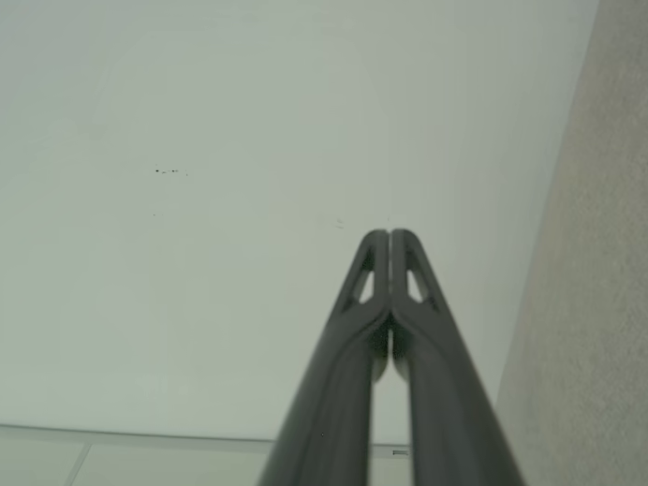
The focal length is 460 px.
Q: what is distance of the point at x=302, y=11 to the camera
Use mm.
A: 501 millimeters
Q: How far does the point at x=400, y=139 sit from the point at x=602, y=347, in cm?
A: 36 centimeters
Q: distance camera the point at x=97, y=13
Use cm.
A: 53 centimeters
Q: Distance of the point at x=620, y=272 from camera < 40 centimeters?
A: yes
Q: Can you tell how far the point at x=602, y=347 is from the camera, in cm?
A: 26 centimeters
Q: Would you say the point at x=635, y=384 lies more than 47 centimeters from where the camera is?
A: no
